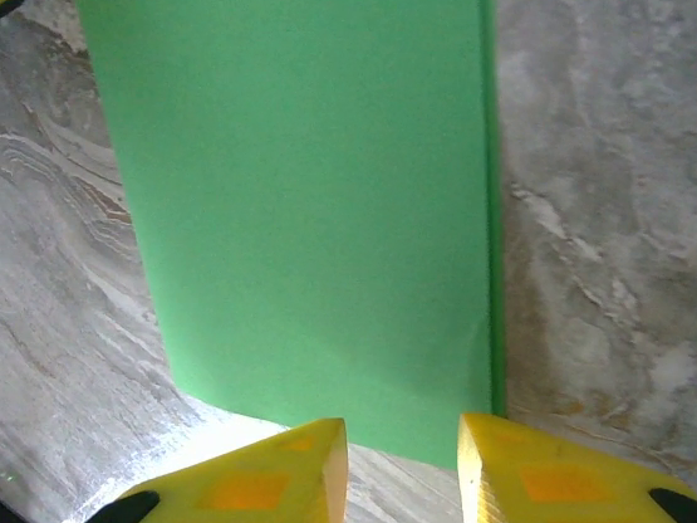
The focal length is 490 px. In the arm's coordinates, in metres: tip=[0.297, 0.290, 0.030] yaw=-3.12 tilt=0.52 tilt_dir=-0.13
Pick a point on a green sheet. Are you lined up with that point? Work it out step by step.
Green sheet: at (298, 96)
Where the gripper would land: (434, 399)
Error right in the image: about -0.028 m
Error up in the image: about 0.061 m
Image right, in the arm's axes = (cos(yaw), sin(yaw)) = (cos(-3.12), sin(-3.12)) = (-1.000, -0.022)
Image up, in the arm's axes = (-sin(yaw), cos(yaw)) = (0.022, -1.000)
Move = error right * image right + error up * image up = -0.028 * (-1.000, -0.022) + 0.061 * (0.022, -1.000) = (0.029, -0.060) m
New position = tip + move = (0.297, 0.290) + (0.029, -0.060) = (0.326, 0.230) m
Length of the move = sqrt(0.029^2 + (-0.060)^2) = 0.067 m
Lined up (within 0.02 m)? 0.067 >= 0.02, so no
